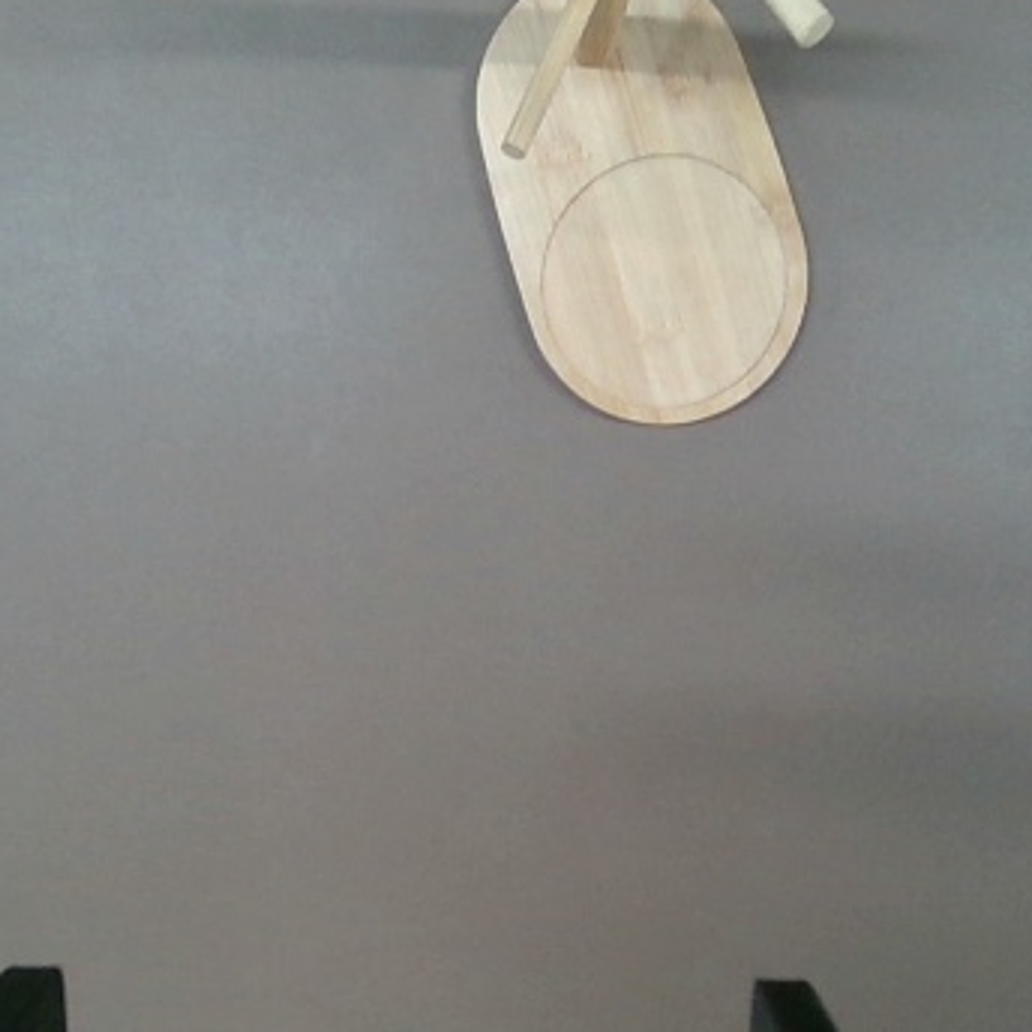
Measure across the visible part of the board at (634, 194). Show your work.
Actual size ~ 13.5 cm
Opposite edges: (505, 231), (779, 153)
Size in pixels = sqrt((779 - 505)**2 + (231 - 153)**2) = 285 px
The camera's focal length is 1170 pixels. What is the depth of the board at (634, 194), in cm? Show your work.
Depth = focal length * actual size / size in pixels = 1170 * 13.5 / 285 = 55.4 cm
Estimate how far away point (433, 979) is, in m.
0.646
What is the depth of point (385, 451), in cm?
59.2
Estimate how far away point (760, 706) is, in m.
0.611
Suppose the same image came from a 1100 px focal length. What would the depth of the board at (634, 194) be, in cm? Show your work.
Depth = focal length * actual size / size in pixels = 1100 * 13.5 / 285 = 52.1 cm
